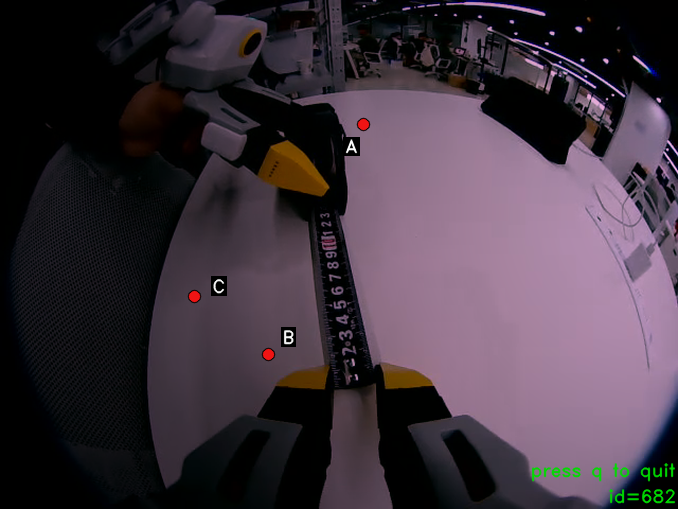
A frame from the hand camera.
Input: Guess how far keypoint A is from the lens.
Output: about 300 mm
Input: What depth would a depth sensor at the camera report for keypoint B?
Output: about 131 mm
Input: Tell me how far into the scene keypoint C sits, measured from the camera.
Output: about 156 mm
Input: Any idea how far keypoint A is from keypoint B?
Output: about 327 mm
